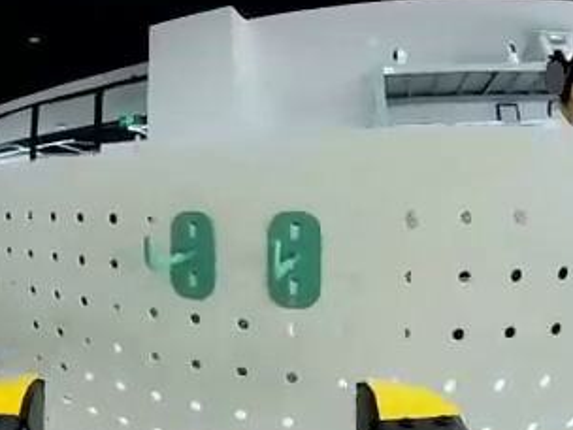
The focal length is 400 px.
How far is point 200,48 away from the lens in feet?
8.865

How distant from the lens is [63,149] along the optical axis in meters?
3.921

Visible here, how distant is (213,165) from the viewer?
19.2 cm

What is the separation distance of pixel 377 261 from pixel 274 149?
6.9cm

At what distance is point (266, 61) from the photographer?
9.064 ft

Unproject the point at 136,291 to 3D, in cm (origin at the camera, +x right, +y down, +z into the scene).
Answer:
(-8.1, 4.3, 20.5)

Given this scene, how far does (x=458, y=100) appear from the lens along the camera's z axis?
2.395m

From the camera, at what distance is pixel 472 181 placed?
16.3cm

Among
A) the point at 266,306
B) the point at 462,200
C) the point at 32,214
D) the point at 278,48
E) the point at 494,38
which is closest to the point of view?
the point at 462,200

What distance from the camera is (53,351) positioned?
225mm

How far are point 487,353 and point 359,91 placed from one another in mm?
2609

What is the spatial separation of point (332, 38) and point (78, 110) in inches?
112.88

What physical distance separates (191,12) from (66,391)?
3123mm

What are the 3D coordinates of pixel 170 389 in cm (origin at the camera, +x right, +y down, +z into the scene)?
(-6.0, 9.9, 20.2)

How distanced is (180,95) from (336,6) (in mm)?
1338

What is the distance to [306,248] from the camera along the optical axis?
0.594 feet

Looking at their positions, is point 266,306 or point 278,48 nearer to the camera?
point 266,306

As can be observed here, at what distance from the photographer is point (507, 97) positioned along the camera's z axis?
2.346 meters

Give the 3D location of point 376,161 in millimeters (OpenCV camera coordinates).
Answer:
(40, -23, 174)

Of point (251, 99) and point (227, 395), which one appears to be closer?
point (227, 395)

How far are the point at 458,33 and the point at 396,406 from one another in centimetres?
287.8

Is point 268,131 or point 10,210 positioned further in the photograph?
point 268,131

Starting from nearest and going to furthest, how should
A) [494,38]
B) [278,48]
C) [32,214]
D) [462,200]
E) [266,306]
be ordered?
[462,200], [266,306], [32,214], [494,38], [278,48]
